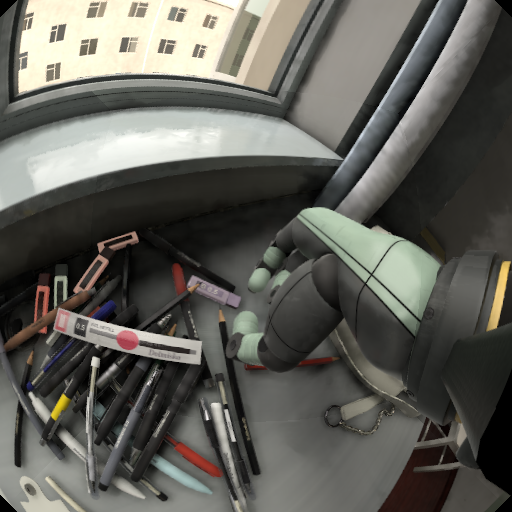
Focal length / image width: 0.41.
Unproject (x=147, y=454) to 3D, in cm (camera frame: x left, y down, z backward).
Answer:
(8.3, 15.1, -9.4)

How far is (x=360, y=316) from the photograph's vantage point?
0.224 ft

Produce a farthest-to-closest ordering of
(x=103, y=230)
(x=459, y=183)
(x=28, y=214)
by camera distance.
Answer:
(x=459, y=183)
(x=103, y=230)
(x=28, y=214)

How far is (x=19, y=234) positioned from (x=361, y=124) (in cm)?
59.8

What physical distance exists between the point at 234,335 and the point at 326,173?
43.7cm

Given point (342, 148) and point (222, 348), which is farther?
point (342, 148)

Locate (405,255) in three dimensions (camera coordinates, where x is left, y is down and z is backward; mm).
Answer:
(-53, 0, -62)

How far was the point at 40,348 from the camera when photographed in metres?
0.112

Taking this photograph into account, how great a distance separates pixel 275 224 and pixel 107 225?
9.87 inches

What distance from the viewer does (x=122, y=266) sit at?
0.674ft

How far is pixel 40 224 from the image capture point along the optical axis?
128 millimetres

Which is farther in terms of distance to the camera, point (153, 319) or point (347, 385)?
point (347, 385)

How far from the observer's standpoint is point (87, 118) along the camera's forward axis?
0.585 ft

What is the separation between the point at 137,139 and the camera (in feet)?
0.565

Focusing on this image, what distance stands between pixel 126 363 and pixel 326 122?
1.713 feet

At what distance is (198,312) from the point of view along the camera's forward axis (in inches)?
8.21

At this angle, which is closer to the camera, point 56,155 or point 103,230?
point 56,155

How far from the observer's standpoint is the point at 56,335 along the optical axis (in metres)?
0.121

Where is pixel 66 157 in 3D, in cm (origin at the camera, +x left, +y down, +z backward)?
(17.4, -9.0, -12.2)

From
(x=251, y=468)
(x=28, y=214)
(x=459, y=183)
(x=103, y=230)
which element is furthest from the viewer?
(x=459, y=183)

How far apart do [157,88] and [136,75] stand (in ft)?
0.145

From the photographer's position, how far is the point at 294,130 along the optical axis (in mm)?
397

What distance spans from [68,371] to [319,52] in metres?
0.663
